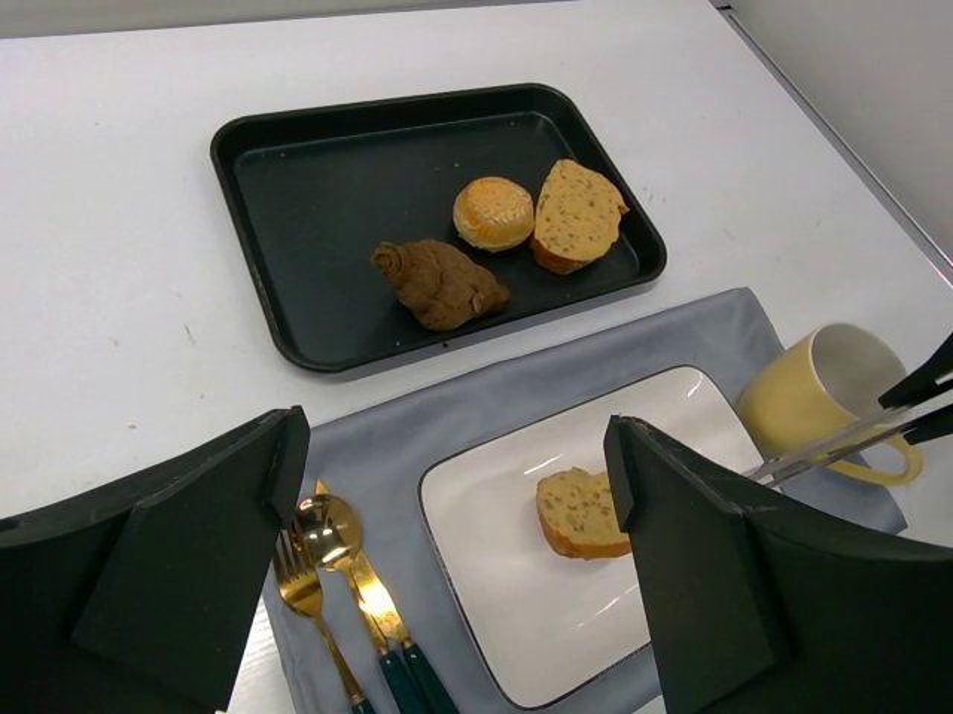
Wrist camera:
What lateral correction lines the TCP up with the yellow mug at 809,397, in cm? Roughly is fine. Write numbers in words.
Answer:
right by twenty-three centimetres
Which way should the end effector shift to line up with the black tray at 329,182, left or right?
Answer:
left
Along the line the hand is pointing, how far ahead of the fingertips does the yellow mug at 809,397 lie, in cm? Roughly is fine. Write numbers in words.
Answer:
fifteen centimetres
